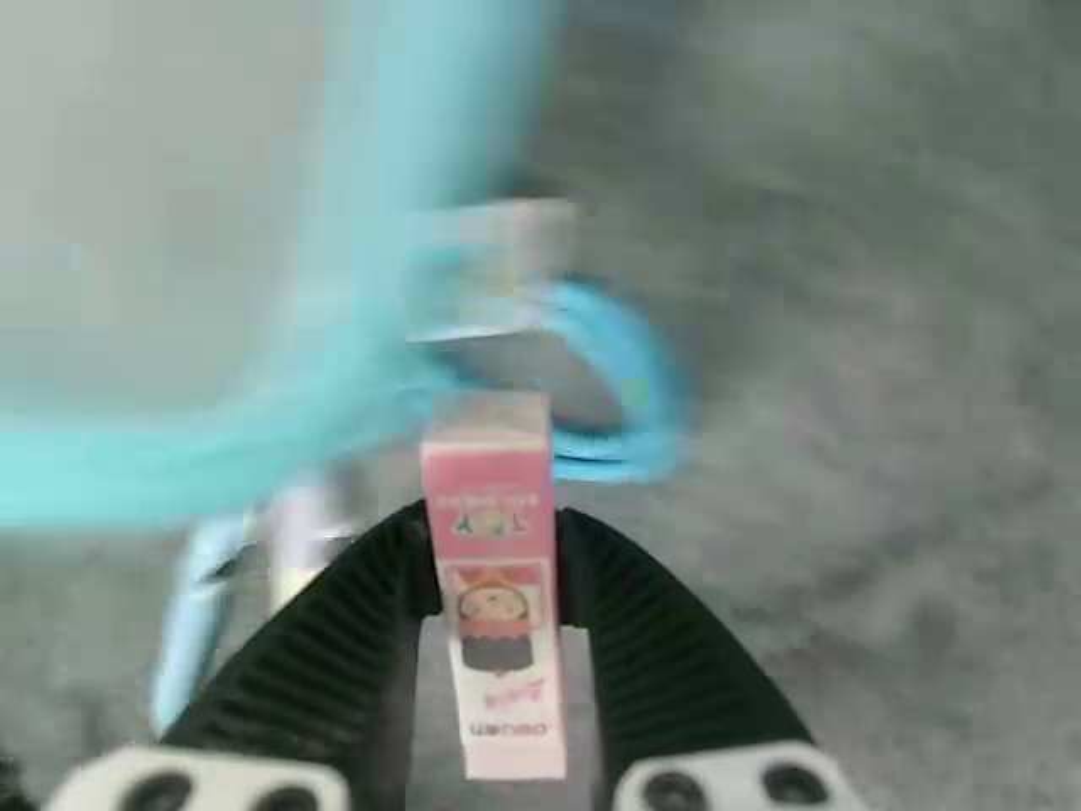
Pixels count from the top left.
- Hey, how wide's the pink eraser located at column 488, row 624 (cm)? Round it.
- 2 centimetres
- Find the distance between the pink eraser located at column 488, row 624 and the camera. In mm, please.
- 125 millimetres
